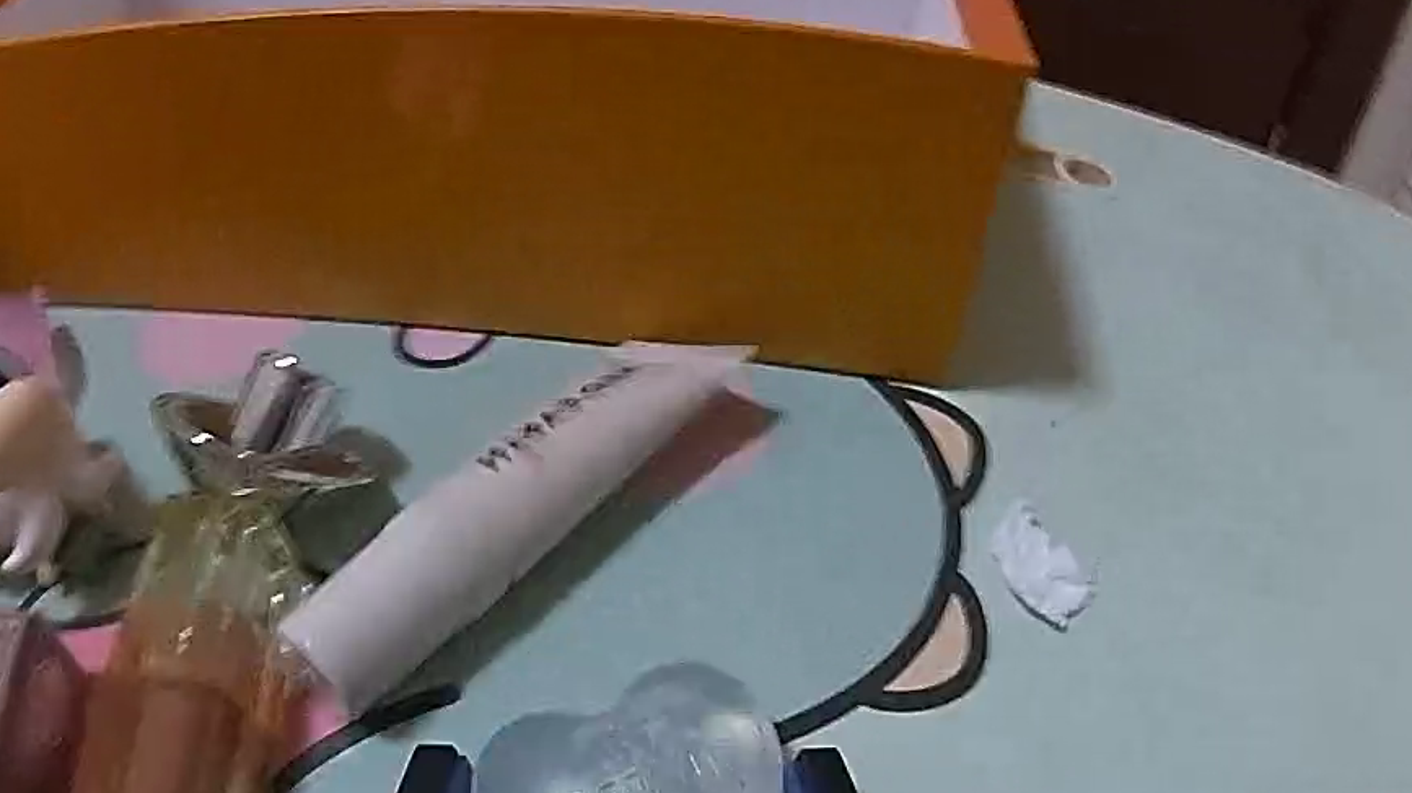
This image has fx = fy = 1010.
Suppose the length of the white tube minus the length of the open orange box @ column 461, row 121 came out below zero. Must something have gone wrong?
Answer:
No.
Which would be more likely to stick out past the edges of a small coaster if placed on it, the open orange box @ column 461, row 121 or the white tube?
Answer:
The open orange box.
From the viewpoint of someone standing in front of the camera but facing away from the lens, on which side, right or left, does the amber bottle @ column 184, row 740 sit relative to the white tube?
Answer:
Left.
Which edge of the image, right or left, should be trimmed inward to remove the amber bottle @ column 184, row 740 while keeping the white tube?
Answer:
Left.
